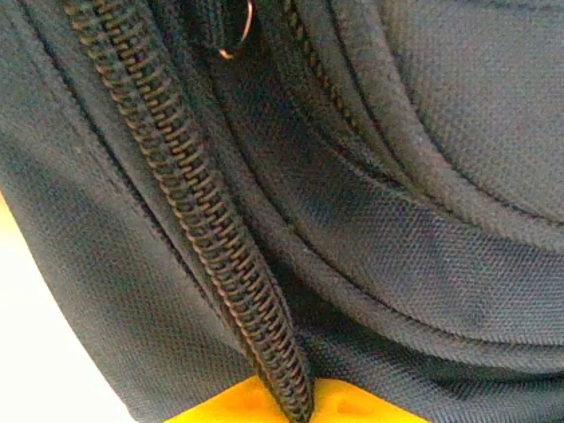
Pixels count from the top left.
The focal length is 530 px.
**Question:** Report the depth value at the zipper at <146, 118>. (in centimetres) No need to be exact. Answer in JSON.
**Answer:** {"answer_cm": 7}

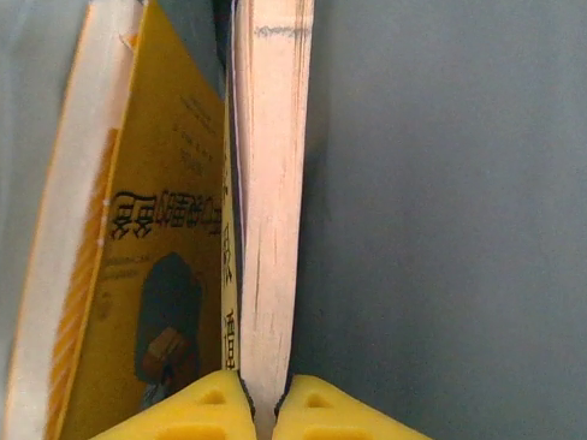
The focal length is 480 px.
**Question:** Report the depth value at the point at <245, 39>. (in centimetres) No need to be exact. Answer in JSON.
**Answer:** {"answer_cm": 8}

